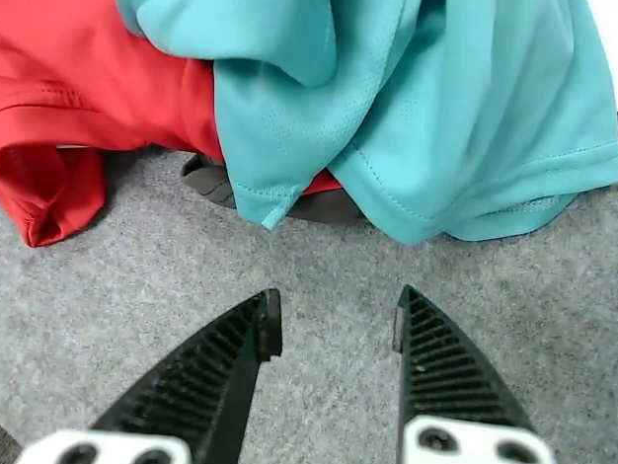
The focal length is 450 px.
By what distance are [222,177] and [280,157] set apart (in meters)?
0.056

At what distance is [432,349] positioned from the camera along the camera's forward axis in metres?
0.104

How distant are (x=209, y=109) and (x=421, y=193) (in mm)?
83

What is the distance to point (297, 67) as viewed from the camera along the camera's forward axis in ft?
0.435

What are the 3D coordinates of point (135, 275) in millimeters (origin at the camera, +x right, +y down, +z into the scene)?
(-95, 24, 245)

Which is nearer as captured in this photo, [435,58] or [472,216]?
[435,58]

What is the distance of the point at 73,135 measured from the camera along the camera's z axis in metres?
0.202

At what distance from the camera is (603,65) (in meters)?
0.181

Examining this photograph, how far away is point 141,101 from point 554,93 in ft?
0.517

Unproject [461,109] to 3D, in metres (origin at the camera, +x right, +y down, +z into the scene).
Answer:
(0.047, -0.038, 0.140)

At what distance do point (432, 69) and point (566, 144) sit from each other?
78 millimetres

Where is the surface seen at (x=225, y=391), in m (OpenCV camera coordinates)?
(-0.017, 0.032, 0.091)

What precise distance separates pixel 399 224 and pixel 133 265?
0.153 metres

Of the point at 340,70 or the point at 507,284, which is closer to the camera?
the point at 340,70

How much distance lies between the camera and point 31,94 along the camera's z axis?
19.5 centimetres

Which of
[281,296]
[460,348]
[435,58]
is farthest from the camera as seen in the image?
[281,296]

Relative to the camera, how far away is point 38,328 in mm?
251

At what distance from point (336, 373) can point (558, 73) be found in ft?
0.534

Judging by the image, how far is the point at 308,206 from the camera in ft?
0.652

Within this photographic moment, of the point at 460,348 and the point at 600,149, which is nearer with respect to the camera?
the point at 460,348

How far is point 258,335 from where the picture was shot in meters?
0.122

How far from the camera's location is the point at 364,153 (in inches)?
6.37

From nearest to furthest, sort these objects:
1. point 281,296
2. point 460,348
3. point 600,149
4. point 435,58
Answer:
point 460,348 < point 435,58 < point 600,149 < point 281,296
